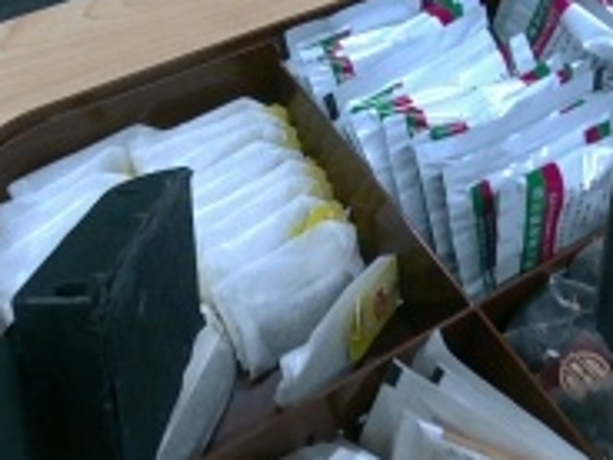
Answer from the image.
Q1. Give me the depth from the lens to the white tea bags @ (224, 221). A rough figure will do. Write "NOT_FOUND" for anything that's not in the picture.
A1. 10 inches

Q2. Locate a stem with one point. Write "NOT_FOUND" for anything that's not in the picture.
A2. NOT_FOUND

